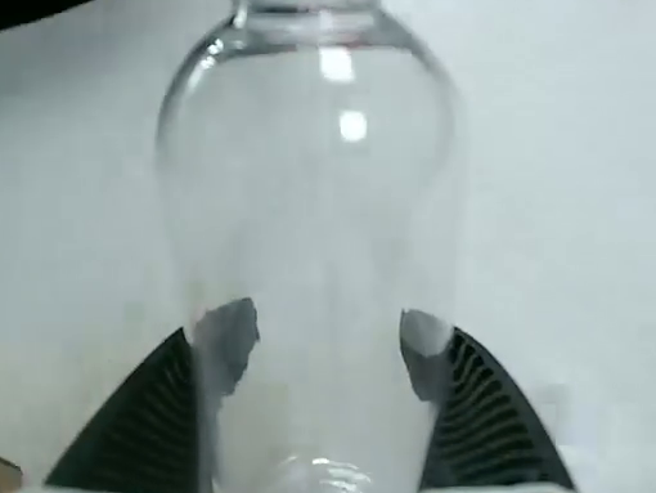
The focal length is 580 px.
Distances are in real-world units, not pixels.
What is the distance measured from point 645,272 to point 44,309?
0.731 ft

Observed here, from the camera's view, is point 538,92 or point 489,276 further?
point 538,92

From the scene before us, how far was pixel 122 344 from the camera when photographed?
0.705ft

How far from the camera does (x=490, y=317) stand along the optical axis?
0.653ft

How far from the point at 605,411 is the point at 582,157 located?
103 millimetres

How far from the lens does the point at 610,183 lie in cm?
22.2

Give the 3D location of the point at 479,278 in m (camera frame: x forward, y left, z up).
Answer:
(0.208, -0.055, -0.012)

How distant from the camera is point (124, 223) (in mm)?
248

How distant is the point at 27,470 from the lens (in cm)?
19.4

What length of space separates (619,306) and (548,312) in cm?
2.3

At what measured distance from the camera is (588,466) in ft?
0.557

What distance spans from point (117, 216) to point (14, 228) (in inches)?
1.83

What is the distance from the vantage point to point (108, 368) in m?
0.210

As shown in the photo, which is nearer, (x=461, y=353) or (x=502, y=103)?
(x=461, y=353)

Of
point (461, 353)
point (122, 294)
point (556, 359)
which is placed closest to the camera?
point (461, 353)

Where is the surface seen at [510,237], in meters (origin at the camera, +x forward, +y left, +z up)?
(0.215, -0.068, 0.003)

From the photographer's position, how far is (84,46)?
321 mm

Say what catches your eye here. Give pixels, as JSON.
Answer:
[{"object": "capless bottle", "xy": [305, 170]}]
